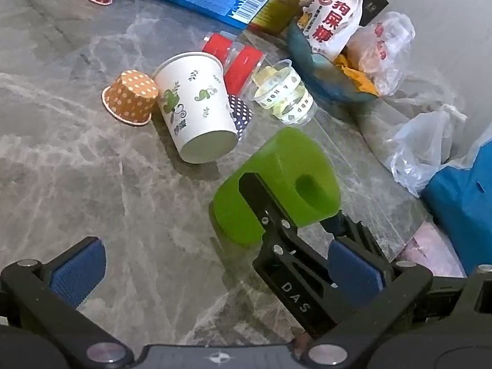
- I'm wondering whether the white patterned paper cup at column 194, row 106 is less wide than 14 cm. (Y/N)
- Y
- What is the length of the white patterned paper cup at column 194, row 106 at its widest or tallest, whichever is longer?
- close to 10 cm
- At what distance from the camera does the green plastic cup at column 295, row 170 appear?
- Maybe 25 cm.
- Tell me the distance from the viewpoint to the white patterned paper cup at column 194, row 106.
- Around 31 cm.
